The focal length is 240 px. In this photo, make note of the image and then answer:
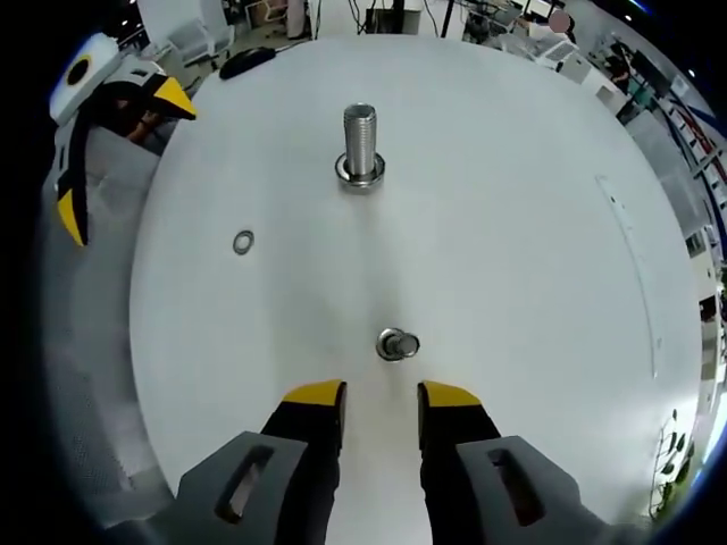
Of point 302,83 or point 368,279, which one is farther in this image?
point 302,83

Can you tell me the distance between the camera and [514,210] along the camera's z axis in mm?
173

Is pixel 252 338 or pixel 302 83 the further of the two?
pixel 302 83

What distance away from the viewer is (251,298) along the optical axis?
148 mm

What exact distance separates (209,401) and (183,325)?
0.199ft

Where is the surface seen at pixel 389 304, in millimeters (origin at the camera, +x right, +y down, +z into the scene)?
(10, 17, 149)

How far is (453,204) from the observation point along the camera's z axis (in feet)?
0.56

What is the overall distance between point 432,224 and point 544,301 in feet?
0.35

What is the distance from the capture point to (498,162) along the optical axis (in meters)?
0.19

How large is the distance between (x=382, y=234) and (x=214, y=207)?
0.15m

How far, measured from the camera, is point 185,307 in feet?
0.47

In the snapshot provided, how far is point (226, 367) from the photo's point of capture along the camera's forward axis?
0.13 m

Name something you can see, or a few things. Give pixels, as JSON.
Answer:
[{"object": "small bolt", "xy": [397, 344]}]

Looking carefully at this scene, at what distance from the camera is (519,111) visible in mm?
226

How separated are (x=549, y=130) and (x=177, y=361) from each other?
489mm

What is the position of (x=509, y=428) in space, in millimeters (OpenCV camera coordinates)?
(96, 106, 124)

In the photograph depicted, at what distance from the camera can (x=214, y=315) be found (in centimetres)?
14.3

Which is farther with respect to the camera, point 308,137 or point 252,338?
point 308,137
